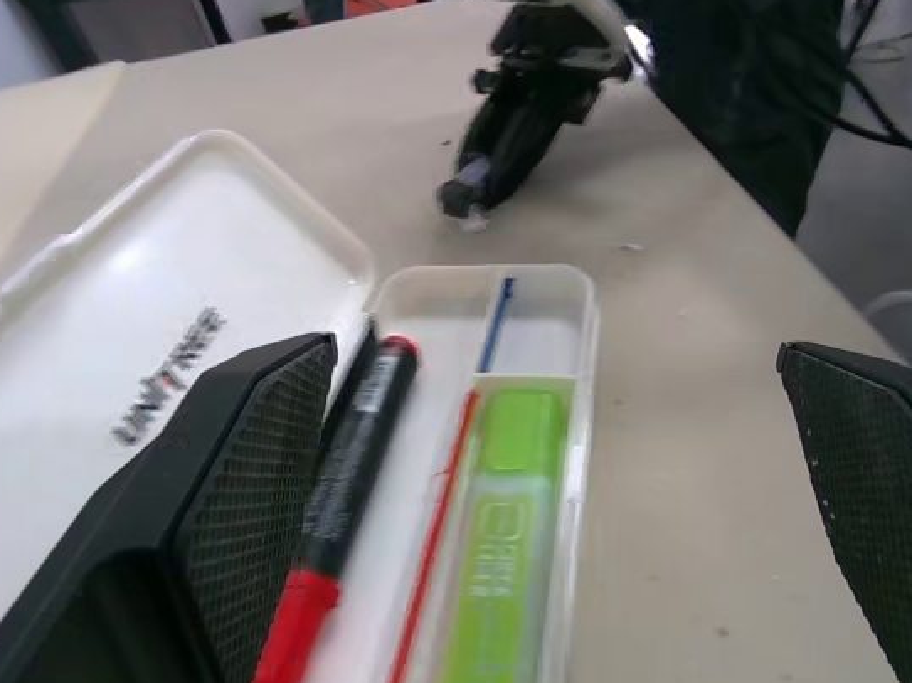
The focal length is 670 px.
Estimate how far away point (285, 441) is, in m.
0.081
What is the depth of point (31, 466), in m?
0.157
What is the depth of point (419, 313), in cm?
27.7
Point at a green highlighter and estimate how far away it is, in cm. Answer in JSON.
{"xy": [497, 626], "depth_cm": 16.7}
